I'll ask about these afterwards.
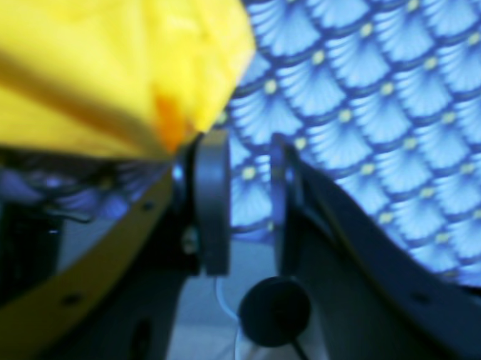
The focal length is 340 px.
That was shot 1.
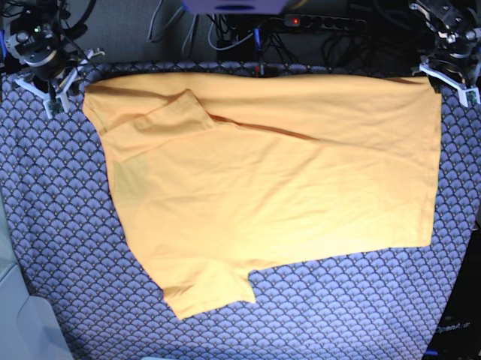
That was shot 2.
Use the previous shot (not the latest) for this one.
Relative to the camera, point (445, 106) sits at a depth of 0.174 metres.
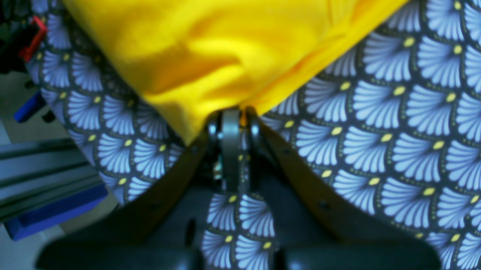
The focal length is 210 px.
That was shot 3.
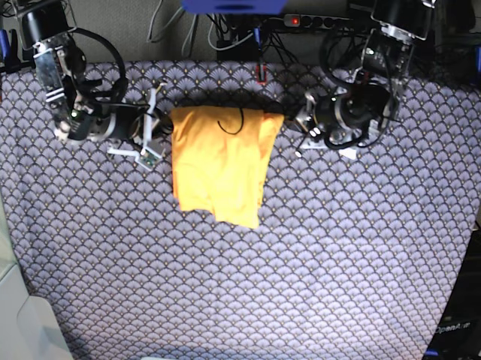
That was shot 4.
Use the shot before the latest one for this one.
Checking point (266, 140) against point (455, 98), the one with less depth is point (266, 140).
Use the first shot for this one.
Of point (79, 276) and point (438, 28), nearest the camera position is point (79, 276).
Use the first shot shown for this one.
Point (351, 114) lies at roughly 0.164 metres from the camera.
